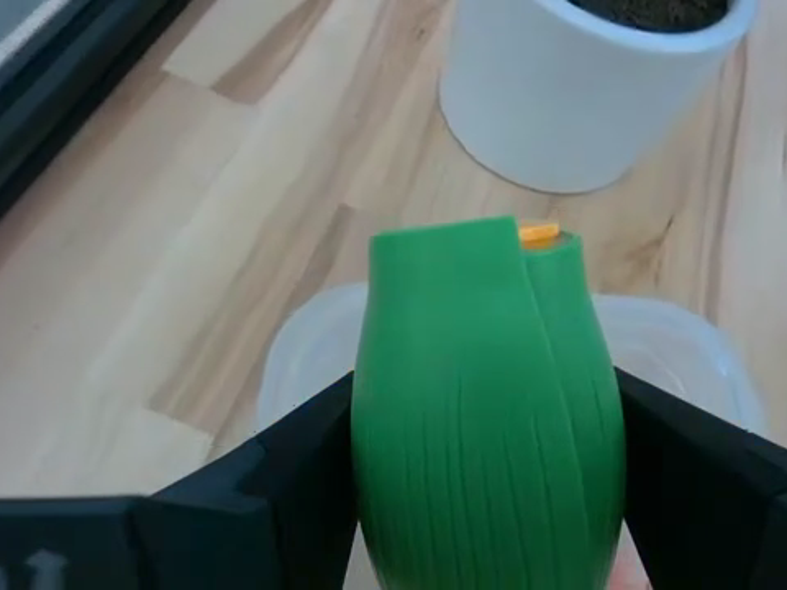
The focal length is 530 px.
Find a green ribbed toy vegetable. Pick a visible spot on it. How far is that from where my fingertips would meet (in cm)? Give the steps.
Where the fingertips would meet: pixel (481, 393), depth ≈ 11.0 cm
Green ribbed toy vegetable: pixel (489, 415), depth ≈ 7.4 cm
Ahead = object depth - fingertip depth = 7.4 - 11.0 = -3.6 cm
Right of the fingertips ≈ -0.2 cm
Down from the fingertips ≈ -0.3 cm
Straight-line distance = √(ahead² + right² + down²) = √((-3.6)² + (-0.2)² + (-0.3)²) = 3.6 cm
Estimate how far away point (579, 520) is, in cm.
7.4
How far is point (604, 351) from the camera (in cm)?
8.6
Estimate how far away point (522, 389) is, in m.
0.075
